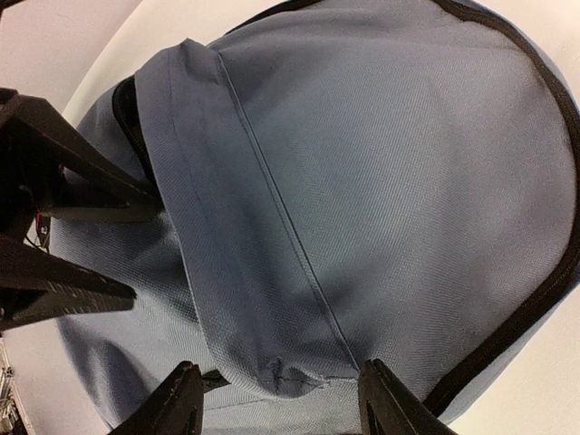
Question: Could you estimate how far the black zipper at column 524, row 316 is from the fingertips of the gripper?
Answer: around 4.8 inches

